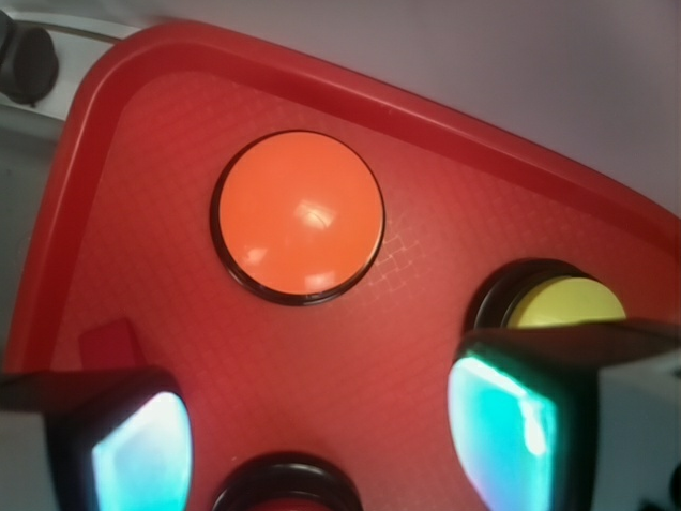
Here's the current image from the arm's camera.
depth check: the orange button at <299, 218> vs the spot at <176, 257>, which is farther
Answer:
the spot at <176, 257>
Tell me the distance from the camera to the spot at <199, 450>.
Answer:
7.1 inches
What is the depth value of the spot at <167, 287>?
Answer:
7.0 inches
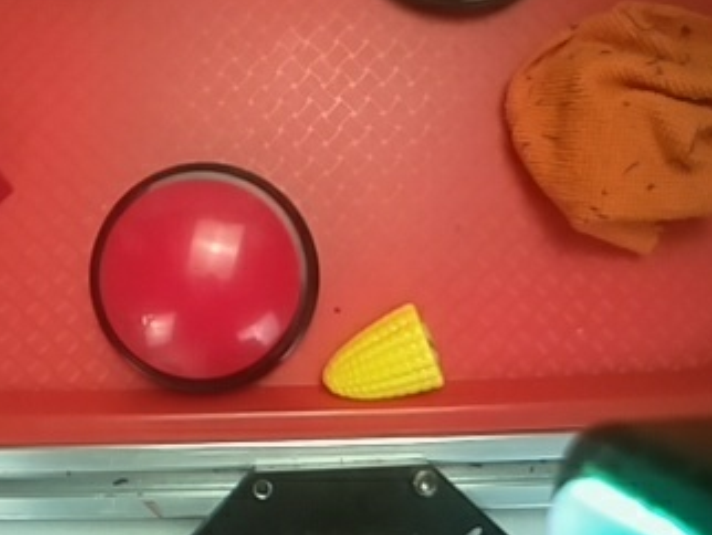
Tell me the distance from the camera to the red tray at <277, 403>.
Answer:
10.9 inches
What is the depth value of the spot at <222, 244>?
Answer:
10.0 inches
